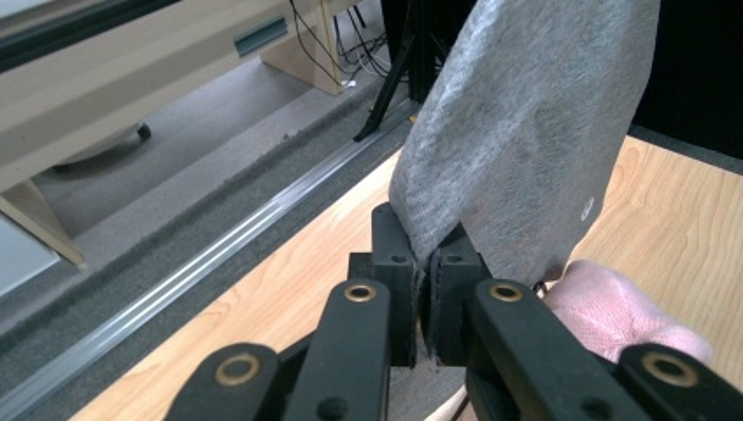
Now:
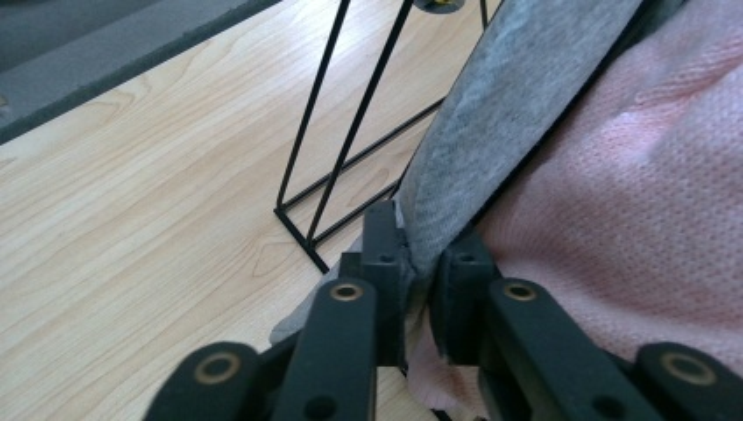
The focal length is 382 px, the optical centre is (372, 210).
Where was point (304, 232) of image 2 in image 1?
hidden
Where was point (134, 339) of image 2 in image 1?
out of view
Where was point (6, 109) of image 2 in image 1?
[83, 266]
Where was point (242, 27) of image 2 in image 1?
[296, 239]
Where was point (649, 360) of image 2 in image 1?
on the gripper
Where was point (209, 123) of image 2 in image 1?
[283, 321]
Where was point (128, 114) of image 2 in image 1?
[228, 320]
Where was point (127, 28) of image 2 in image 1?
[177, 183]
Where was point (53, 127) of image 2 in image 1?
[181, 335]
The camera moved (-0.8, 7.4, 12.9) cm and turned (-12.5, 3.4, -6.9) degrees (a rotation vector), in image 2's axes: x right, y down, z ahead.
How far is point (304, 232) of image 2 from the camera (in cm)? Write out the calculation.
Match in image 1: hidden, so can't triangulate
Depth by eye ~ 22.5 cm
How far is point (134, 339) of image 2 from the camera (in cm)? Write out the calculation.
Match in image 1: out of view, so can't triangulate
Depth by eye ~ 19.5 cm
